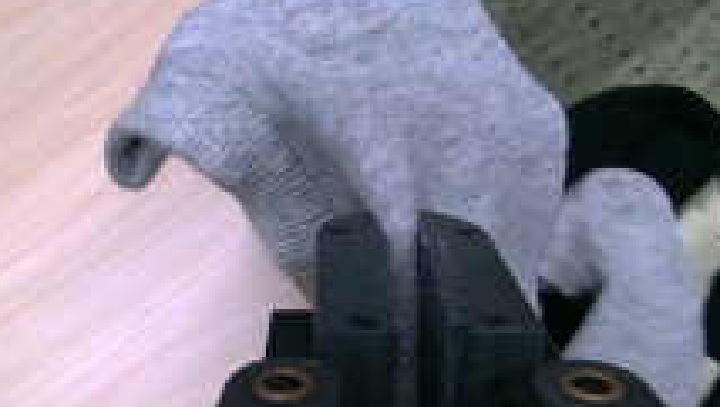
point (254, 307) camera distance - 32.2 centimeters
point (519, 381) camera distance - 8.4 centimeters
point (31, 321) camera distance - 32.8 centimeters
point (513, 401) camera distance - 8.3 centimeters
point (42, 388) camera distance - 31.6 centimeters
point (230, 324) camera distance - 32.0 centimeters
